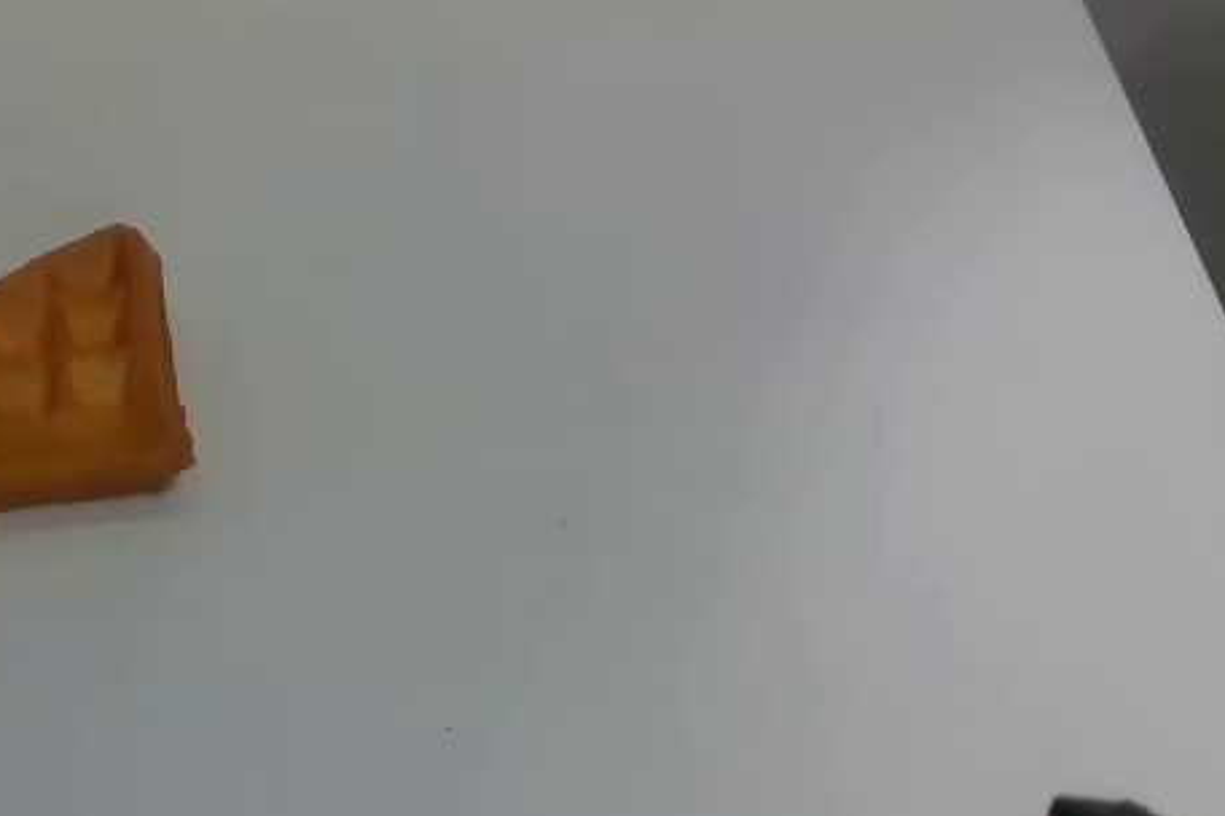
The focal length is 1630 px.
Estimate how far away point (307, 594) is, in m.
0.45
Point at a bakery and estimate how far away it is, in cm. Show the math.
Pixel: (41, 382)
Edge pixels: (8, 274), (37, 506)
Size in the image = sqrt((37 - 8)^2 + (506 - 274)^2) = 234 px
Real size ≈ 7.0 cm
Depth = focal length * real size / size in the image = 1630 * 7.0 / 234 = 48.8 cm
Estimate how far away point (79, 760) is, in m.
0.42
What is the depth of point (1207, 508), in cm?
47.9
